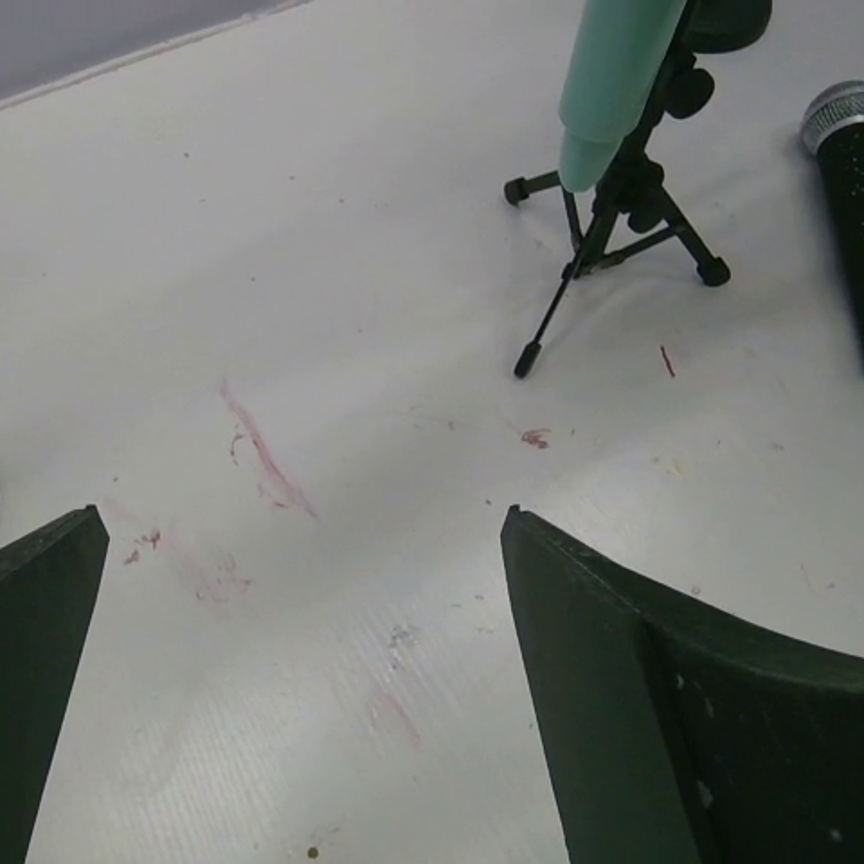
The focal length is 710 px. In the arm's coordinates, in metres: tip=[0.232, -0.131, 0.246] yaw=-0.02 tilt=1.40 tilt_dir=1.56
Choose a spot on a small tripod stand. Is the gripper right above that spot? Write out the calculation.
Small tripod stand: pixel (629, 189)
Spot straight below the gripper: (347, 710)
Error right in the picture ~ 0.161 m
Error up in the picture ~ 0.253 m
Picture right, in the arm's axes = (cos(yaw), sin(yaw)) = (cos(-0.02), sin(-0.02)) = (1.000, -0.020)
Picture up, in the arm's axes = (-sin(yaw), cos(yaw)) = (0.020, 1.000)
Move = error right * picture right + error up * picture up = 0.161 * (1.000, -0.020) + 0.253 * (0.020, 1.000) = (0.166, 0.250) m
Goal = tip + move = (0.232, -0.131) + (0.166, 0.250) = (0.398, 0.119) m
Length of the move = sqrt(0.166**2 + 0.250**2) = 0.300 m
Lined up (within 0.02 m)? 0.300 >= 0.02, so no
